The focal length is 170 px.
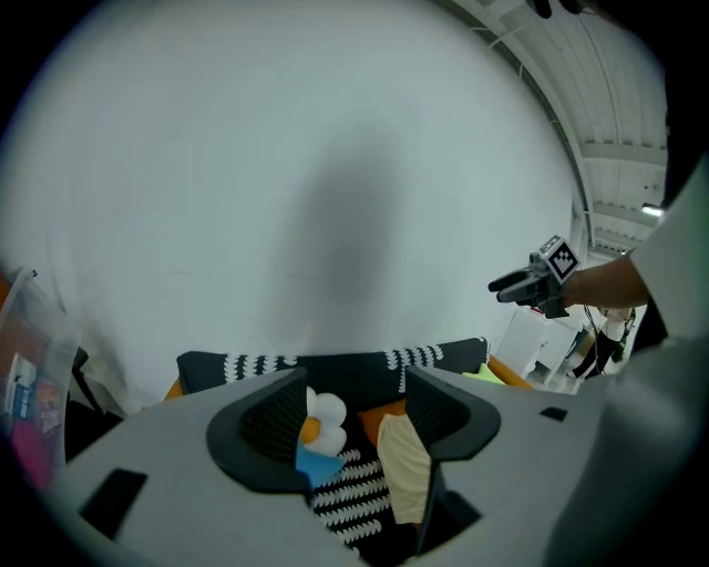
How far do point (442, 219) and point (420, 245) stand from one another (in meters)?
0.142

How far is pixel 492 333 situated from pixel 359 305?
1.077m

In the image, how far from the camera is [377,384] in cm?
61.9

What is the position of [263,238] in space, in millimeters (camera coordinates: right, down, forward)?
(-259, -131, 430)

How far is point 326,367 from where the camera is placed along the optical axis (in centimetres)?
57.2

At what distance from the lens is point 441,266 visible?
64.0 cm

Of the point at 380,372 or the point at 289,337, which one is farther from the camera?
the point at 380,372

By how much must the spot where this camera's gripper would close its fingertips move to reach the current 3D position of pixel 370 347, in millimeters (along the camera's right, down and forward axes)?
(56, 202, 551)

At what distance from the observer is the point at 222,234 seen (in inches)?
15.29

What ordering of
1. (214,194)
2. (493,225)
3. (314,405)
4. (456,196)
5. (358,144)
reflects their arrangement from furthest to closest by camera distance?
1. (493,225)
2. (456,196)
3. (314,405)
4. (358,144)
5. (214,194)

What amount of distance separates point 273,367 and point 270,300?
0.769ft

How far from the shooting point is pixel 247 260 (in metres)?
0.434

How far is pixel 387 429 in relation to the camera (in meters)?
0.482

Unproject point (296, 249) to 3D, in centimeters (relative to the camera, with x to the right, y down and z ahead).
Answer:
(-17.0, -10.3, 46.8)

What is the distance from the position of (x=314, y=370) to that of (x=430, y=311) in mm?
534

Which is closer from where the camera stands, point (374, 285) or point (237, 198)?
point (237, 198)

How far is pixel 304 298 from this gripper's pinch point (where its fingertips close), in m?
0.443

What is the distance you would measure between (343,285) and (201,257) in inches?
17.74

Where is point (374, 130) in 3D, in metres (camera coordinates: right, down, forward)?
(0.063, -0.488, 0.413)

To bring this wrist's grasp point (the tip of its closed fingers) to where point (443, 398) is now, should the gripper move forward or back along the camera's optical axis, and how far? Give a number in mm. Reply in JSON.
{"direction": "back", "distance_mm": 41}

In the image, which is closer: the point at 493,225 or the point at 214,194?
the point at 214,194

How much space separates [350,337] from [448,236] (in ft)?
1.813

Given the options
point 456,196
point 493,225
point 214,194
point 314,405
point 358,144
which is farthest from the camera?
point 493,225

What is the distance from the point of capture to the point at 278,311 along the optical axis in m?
0.507

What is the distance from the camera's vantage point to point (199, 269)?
393mm

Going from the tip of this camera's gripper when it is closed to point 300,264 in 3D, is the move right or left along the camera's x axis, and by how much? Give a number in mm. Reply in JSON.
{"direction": "left", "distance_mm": 169}

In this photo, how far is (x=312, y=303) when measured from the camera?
0.534 meters
